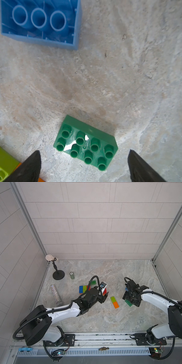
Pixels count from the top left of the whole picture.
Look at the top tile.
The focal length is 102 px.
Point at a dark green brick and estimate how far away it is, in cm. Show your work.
Pixel: (85, 144)
Endpoints: (59, 130), (113, 156)
Span in the image = sqrt((113 - 59)^2 + (156 - 130)^2) = 60 px
Real span: about 6.1 cm
Depth = focal length * real span / span in the image = 102 * 6.1 / 60 = 10.4 cm
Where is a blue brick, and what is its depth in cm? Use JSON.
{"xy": [39, 23], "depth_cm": 8.9}
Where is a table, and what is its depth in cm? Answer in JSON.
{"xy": [162, 79], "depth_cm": 10.5}
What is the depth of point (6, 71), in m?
0.120
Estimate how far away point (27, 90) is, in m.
0.122
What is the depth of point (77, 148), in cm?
10.9
